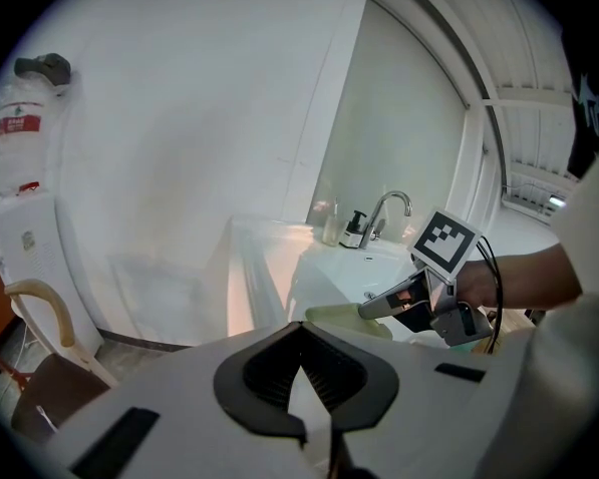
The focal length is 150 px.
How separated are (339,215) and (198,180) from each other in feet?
2.010

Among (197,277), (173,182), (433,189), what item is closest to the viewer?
(173,182)

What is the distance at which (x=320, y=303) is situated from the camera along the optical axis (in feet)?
0.820

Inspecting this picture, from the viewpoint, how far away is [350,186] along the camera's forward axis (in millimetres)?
701

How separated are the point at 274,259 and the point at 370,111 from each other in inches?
32.94

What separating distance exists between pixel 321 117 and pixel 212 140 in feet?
1.135

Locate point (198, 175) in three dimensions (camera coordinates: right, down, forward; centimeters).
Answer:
(-29.3, -18.7, 37.4)

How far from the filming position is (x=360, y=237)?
1.787ft

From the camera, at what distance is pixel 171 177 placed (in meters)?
0.346

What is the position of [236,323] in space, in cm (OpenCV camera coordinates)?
(-6.7, 8.9, 14.1)

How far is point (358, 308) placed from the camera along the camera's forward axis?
0.218 meters

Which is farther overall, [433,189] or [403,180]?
[433,189]

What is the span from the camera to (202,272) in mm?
483

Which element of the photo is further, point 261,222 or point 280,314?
point 261,222

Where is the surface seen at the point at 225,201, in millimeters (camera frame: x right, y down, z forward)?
(-226, -116, 428)

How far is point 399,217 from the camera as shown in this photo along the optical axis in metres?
0.905

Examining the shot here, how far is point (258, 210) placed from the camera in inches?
18.59

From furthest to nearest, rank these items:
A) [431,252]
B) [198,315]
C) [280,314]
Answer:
1. [198,315]
2. [280,314]
3. [431,252]

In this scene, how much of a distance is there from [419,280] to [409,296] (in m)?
0.024

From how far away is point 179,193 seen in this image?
1.215ft

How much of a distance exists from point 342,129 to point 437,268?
693mm

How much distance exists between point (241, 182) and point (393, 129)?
2.821 feet

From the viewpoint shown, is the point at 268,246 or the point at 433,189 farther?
the point at 433,189
